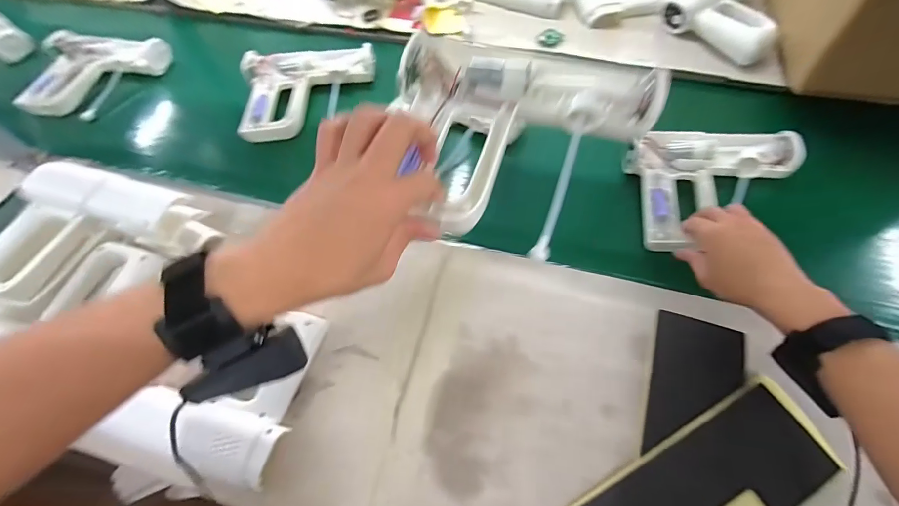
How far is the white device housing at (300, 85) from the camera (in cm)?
65.4
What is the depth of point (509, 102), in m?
0.29
